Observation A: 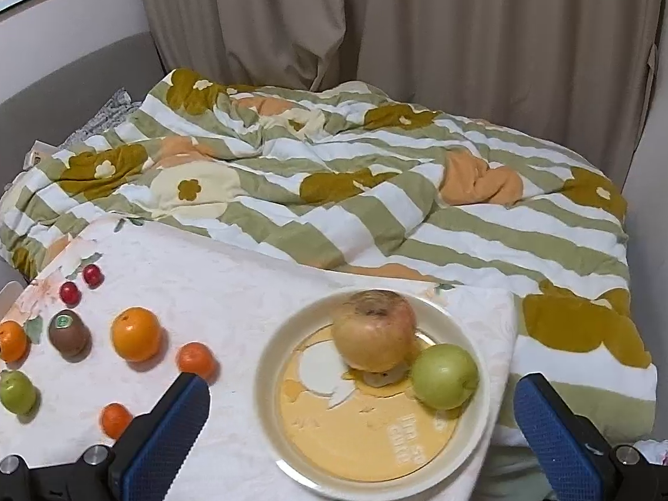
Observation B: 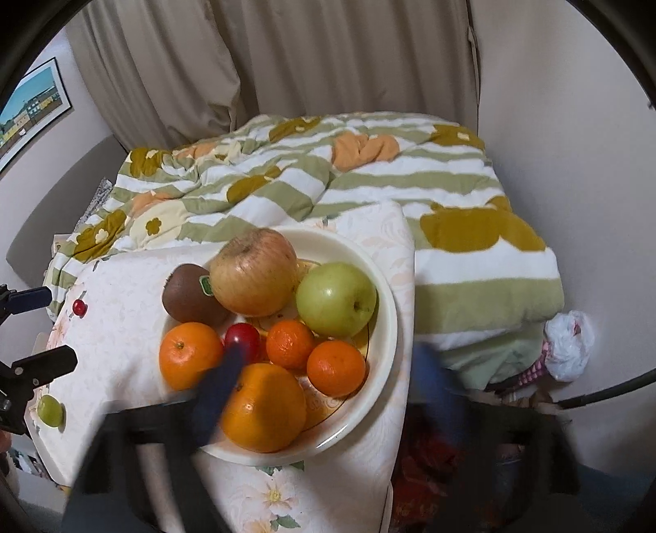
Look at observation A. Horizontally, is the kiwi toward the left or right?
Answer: left
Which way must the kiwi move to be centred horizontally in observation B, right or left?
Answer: right
